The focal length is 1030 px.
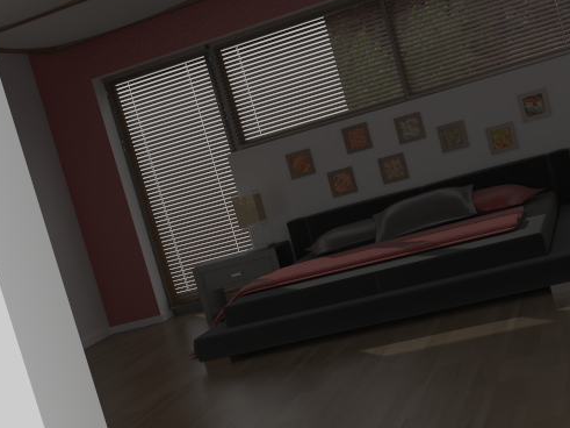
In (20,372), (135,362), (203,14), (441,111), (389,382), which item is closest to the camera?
(20,372)

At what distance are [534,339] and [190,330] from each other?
371 centimetres

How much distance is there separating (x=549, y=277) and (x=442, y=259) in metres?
0.58

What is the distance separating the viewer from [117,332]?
880 cm

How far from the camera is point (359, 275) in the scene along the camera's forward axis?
5.69m

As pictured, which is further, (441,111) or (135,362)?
(441,111)

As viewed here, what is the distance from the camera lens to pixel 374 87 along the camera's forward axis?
8193 millimetres

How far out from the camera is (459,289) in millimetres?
5383

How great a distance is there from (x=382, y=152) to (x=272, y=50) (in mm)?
1260

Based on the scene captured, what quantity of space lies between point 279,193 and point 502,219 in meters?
2.51

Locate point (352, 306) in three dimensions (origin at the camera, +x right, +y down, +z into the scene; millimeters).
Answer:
(364, 500, 5560)

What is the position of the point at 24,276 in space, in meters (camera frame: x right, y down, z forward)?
(-0.46, 0.11, 1.79)

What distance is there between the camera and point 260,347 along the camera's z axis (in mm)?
5739

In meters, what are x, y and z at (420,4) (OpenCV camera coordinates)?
(1.03, -1.59, 8.02)

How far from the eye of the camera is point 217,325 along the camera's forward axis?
20.3 ft

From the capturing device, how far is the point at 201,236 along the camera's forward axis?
870 centimetres

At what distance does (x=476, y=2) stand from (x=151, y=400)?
4.14 m

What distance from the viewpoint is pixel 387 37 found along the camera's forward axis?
26.4 feet

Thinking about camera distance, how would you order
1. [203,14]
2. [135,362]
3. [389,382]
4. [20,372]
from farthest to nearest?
[203,14], [135,362], [389,382], [20,372]

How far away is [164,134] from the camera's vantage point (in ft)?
28.5

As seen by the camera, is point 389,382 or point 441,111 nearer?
point 389,382

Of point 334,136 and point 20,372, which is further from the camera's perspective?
point 334,136

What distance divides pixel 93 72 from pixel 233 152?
4.61ft
